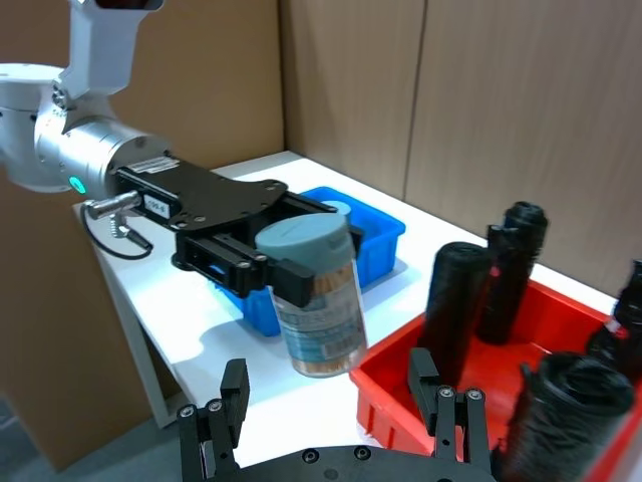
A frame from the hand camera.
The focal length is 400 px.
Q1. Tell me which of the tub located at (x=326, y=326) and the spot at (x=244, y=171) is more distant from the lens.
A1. spot at (x=244, y=171)

